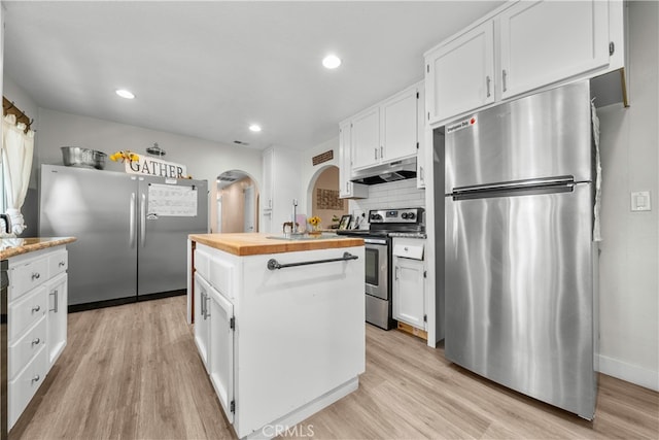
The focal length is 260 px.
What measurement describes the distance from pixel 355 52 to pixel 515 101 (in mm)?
1362

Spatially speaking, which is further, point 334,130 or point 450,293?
point 334,130

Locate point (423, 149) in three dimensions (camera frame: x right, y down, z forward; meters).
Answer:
(0.95, -0.71, 2.59)

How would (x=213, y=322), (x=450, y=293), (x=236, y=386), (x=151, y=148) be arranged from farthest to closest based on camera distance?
(x=151, y=148) > (x=450, y=293) > (x=213, y=322) > (x=236, y=386)

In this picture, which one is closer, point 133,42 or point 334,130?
point 133,42

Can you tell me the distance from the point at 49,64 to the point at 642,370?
517 centimetres

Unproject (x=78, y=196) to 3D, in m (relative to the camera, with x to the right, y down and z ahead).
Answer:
(-2.98, -0.28, 3.04)

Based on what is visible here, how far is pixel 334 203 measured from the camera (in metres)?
6.38

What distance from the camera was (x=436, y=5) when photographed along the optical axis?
1.74 metres

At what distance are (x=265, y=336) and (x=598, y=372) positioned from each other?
2.29 metres

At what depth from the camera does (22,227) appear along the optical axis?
1.91 metres

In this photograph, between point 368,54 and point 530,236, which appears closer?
point 530,236

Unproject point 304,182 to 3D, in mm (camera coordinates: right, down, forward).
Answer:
(-507, -744, 5129)

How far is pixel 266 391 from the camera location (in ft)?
3.86

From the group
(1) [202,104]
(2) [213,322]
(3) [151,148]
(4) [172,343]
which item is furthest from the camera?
(3) [151,148]

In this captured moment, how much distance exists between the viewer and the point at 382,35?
2.02m

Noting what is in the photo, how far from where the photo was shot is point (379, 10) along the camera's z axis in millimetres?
1785

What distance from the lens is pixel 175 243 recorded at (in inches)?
143

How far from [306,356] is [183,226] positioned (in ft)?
10.4

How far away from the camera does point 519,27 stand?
5.34ft

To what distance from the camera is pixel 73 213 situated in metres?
3.00

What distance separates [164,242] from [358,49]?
339 cm

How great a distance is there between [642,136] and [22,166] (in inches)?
196
